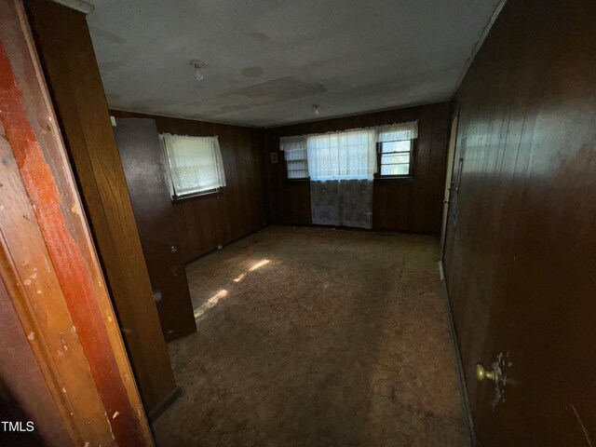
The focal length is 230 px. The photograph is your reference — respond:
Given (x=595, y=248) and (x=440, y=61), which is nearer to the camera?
(x=595, y=248)

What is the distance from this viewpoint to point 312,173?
4.89 metres

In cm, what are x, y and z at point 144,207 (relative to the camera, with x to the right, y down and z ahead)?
(-112, -12, 170)

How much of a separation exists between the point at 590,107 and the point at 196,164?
4.15 m

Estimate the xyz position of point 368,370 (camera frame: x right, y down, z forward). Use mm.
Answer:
(508, 1061, 1685)

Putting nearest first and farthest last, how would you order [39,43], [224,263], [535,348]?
[535,348] → [39,43] → [224,263]

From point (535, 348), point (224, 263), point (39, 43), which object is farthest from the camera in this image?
point (224, 263)

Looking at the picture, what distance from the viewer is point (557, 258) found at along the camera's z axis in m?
0.57

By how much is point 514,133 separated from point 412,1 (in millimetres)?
882

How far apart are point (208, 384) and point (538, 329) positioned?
6.11 ft

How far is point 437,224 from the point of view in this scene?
410 centimetres

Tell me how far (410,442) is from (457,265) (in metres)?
1.33

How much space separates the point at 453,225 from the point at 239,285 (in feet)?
8.24

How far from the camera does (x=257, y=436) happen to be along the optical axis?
1.32m

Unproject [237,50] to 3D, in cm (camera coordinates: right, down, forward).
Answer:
(-42, -119, 160)

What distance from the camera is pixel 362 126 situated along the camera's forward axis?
422cm

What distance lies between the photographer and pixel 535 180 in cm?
73

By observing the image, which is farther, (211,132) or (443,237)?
(211,132)

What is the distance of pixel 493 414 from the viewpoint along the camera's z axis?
0.91 m

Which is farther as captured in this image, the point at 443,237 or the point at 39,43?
the point at 443,237

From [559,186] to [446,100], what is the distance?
3827 millimetres

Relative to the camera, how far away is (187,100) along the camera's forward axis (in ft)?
8.79

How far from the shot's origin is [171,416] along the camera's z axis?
1.46 metres
